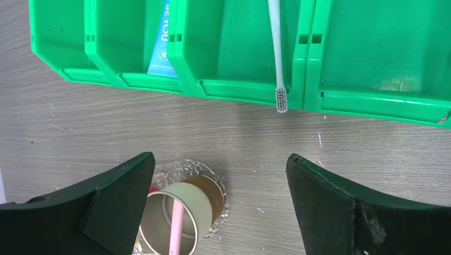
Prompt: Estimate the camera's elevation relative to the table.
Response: 10.6 inches

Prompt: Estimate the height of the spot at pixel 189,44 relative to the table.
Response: 2.8 inches

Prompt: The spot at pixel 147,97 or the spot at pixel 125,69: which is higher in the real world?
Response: the spot at pixel 125,69

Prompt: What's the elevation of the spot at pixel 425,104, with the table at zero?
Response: 1.8 inches

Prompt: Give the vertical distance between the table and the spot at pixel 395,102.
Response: 1.8 inches

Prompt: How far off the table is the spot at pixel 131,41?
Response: 1.1 inches

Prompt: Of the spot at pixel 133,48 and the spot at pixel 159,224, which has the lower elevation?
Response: the spot at pixel 133,48

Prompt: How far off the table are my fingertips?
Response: 5.4 inches

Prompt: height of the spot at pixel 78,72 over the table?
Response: 1.7 inches

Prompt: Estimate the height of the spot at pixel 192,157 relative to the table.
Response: 0.0 inches

